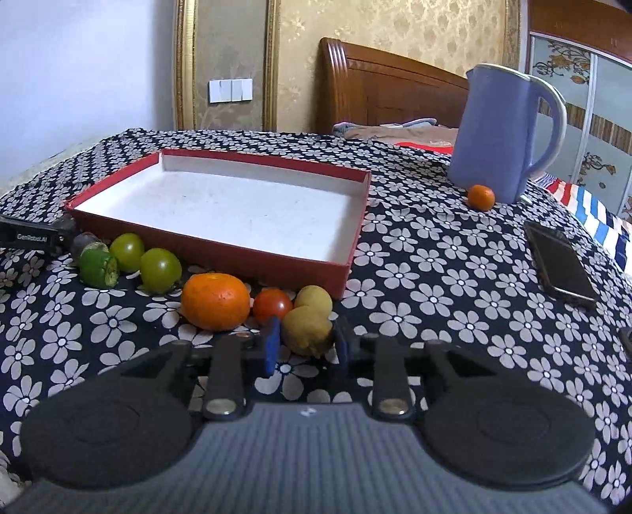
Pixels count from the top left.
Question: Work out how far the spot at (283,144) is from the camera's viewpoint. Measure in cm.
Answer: 58.4

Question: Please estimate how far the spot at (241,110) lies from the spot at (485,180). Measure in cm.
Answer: 96.9

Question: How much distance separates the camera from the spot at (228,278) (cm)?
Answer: 18.2

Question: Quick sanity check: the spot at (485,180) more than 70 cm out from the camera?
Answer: Nope.

